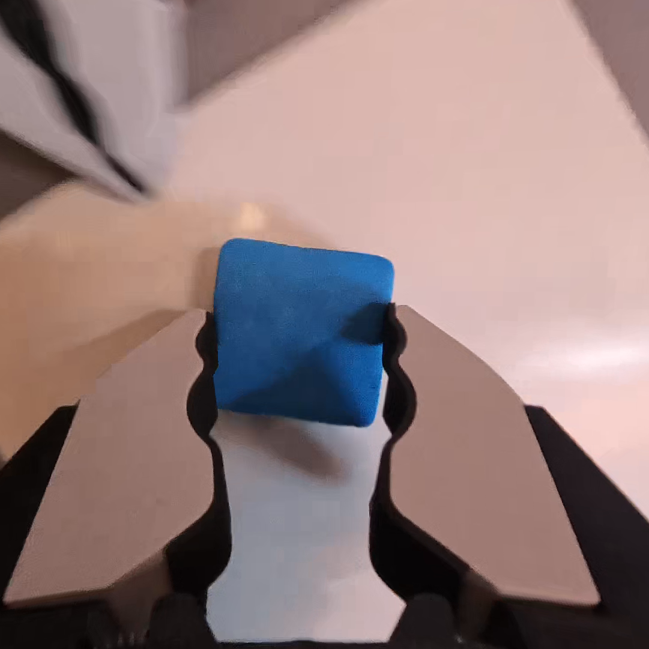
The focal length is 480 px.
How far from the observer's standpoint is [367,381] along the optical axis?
0.14 m

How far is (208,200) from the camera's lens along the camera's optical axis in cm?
16.0

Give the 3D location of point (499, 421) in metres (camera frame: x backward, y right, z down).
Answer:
(-0.090, 0.032, 0.018)

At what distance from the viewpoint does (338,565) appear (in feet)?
0.51

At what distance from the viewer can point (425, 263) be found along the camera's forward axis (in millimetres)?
160

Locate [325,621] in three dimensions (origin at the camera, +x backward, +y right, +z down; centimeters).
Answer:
(-15.6, 0.0, 9.9)

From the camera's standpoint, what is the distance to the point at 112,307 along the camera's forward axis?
0.519 feet

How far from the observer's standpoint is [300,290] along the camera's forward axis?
0.14m

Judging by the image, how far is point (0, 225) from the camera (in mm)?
159

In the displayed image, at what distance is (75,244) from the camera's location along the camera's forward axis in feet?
0.52

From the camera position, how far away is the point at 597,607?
2.38 inches
